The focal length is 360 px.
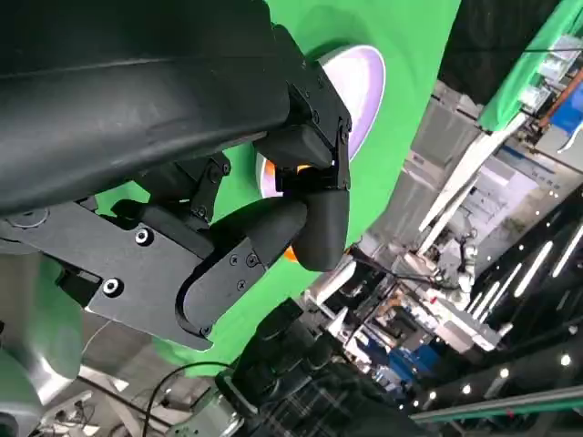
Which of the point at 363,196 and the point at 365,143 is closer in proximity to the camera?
the point at 365,143

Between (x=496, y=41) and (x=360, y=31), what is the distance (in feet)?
2.508

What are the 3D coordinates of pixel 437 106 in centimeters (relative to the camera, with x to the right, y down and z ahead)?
(47.5, -38.2, 120.3)

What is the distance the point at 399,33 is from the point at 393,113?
0.153m

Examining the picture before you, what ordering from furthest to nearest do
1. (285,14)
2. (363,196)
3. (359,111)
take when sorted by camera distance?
(363,196)
(359,111)
(285,14)

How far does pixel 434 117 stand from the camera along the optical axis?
1248 mm

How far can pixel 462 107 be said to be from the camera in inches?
44.31

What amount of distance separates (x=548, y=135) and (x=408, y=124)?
96.5cm

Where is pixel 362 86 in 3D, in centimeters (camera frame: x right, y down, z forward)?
(7.6, -15.7, 41.8)

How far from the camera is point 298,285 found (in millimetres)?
764

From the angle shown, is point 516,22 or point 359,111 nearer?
point 359,111

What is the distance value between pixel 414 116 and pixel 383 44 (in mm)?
269

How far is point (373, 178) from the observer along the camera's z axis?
0.698 m

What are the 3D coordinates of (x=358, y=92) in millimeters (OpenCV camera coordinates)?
(73, -151, 421)

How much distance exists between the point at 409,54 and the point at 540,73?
27.86 inches

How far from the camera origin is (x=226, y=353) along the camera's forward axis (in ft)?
2.330

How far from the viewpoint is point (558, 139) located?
4.142 ft

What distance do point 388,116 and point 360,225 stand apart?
1.117 ft

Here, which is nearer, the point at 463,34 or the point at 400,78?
the point at 400,78

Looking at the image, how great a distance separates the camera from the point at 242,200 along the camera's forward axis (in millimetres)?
388

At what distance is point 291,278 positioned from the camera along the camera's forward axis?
0.690m

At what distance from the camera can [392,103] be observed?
534mm

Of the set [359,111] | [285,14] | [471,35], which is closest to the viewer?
[285,14]
